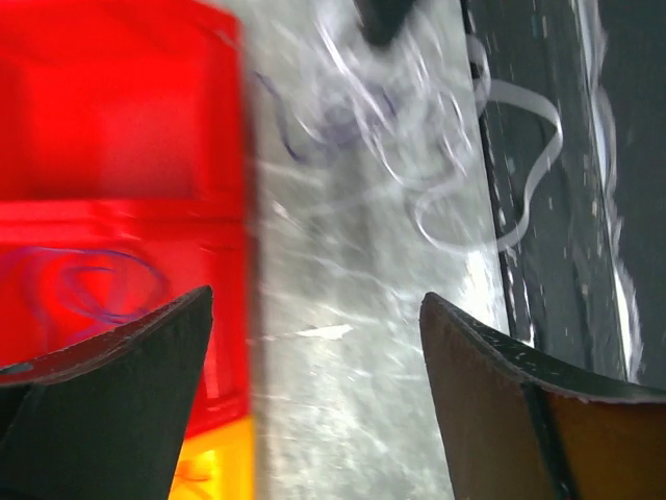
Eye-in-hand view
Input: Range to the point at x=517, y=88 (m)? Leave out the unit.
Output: 0.248
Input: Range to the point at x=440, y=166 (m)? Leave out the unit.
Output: 0.258
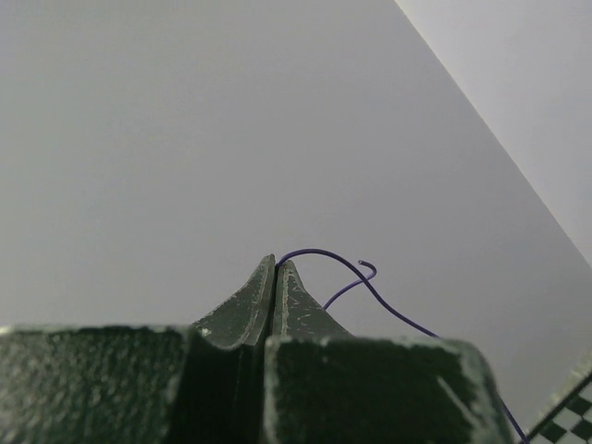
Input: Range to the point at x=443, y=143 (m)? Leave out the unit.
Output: 0.734
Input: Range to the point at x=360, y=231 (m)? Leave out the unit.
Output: 0.671
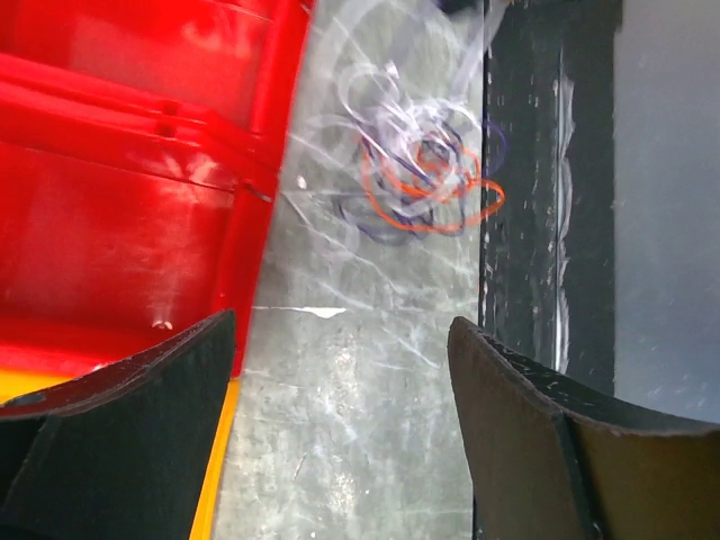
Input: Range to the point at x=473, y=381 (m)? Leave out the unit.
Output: 0.117
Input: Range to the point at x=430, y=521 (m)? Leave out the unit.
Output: 0.311
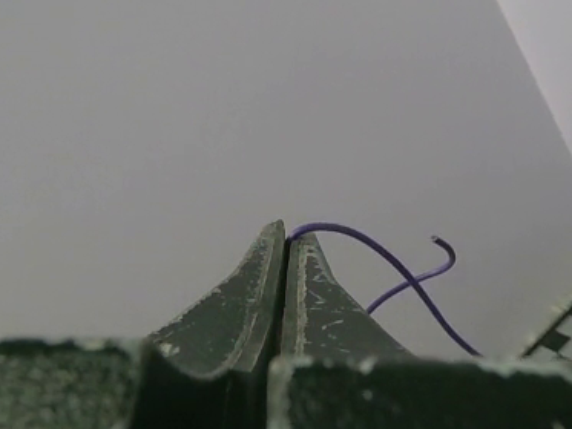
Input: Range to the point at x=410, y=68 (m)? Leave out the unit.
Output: 0.848
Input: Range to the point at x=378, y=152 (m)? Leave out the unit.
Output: 0.835
